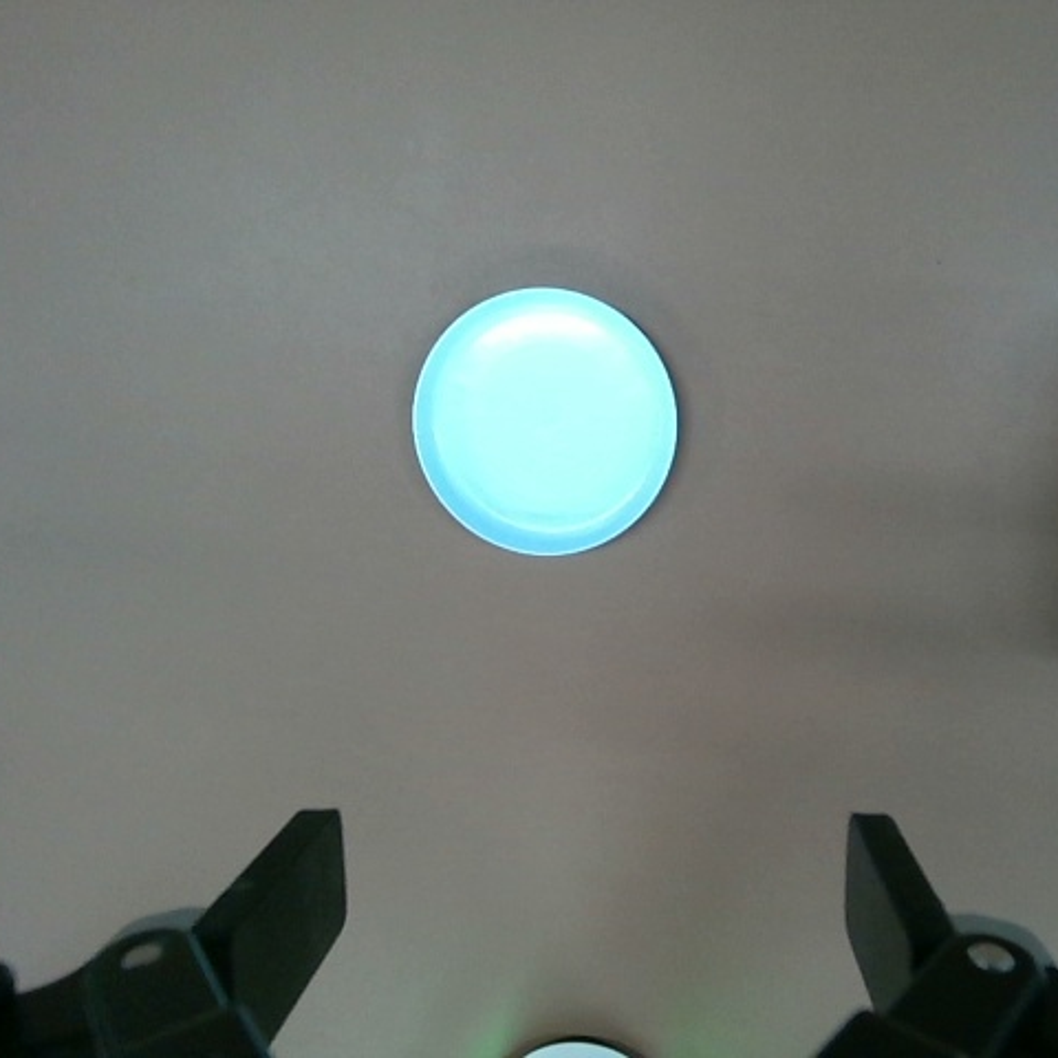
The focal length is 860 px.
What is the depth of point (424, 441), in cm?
60.1
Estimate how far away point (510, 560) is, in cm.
63.1
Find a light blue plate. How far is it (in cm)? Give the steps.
Position in the image: (545, 397)
Endpoints: (544, 289), (544, 554)
Size in pixels = 554 − 289 = 265 px
Real size ≈ 18.3 cm
Depth = focal length × real size ÷ size in pixels = 860 × 18.3 ÷ 265 = 59.4 cm
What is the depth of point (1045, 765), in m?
0.64
